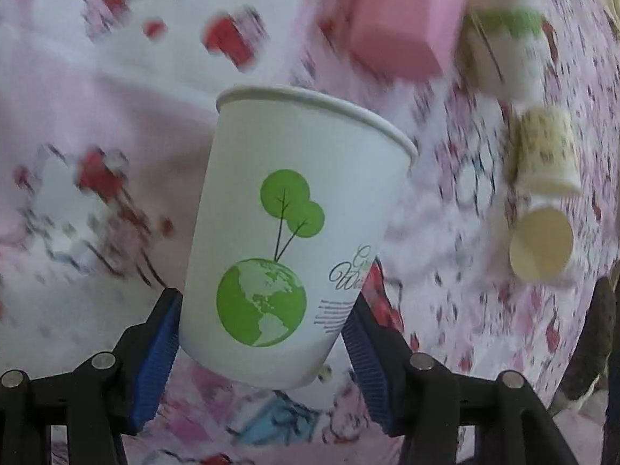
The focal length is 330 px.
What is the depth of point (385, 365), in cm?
7.4
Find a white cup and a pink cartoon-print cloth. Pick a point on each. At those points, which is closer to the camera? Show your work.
White cup: at (305, 175), depth: about 7.9 cm
Pink cartoon-print cloth: at (49, 35), depth: about 10.7 cm
Depths: 7.9 < 10.7
Answer: white cup
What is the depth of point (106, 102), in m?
0.125
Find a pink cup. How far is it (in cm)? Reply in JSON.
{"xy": [409, 10], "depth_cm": 12.0}
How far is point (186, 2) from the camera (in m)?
0.129
